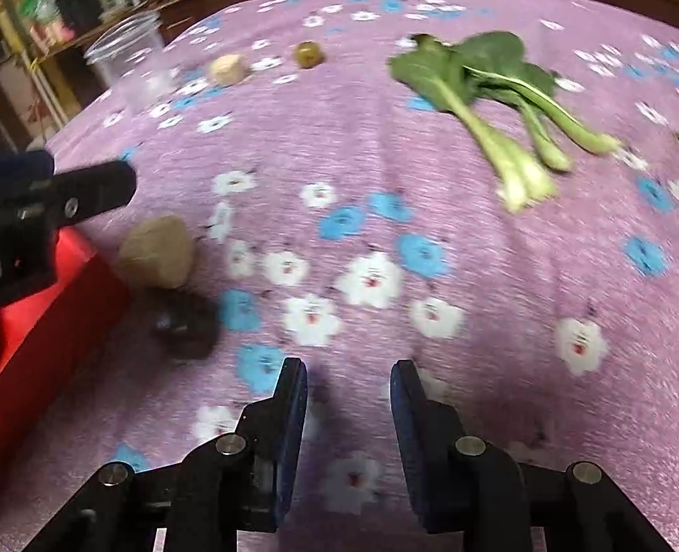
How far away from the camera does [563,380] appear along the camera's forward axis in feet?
0.378

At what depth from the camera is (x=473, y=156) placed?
188 millimetres

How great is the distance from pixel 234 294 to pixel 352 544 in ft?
0.358

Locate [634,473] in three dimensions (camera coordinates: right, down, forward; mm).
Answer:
(98, 66, 91)

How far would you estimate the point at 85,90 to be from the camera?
1.610 metres

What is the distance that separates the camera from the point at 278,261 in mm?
170

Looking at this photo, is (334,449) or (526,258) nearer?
(334,449)

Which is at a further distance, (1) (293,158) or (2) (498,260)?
(1) (293,158)

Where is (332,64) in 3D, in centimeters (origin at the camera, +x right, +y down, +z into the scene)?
(-0.7, -17.4, 29.1)

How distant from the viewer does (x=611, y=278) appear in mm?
132

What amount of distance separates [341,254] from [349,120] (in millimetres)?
107

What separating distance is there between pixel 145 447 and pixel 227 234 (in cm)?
10.6

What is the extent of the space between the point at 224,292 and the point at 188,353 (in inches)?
1.23

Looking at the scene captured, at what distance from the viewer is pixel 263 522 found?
0.063 meters

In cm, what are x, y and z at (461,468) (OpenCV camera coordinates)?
(2.5, 4.0, 7.1)

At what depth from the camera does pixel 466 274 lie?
0.147 m

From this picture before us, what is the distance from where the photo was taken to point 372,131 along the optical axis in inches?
8.52

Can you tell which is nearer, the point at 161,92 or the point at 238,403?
the point at 238,403

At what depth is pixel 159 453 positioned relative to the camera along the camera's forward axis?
0.125 meters

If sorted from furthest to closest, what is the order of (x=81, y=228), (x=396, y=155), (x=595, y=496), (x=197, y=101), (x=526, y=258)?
(x=197, y=101)
(x=81, y=228)
(x=396, y=155)
(x=526, y=258)
(x=595, y=496)

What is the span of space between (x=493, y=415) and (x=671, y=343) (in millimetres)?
83

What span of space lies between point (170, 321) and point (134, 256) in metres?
0.033

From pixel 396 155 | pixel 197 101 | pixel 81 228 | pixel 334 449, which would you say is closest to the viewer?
pixel 334 449
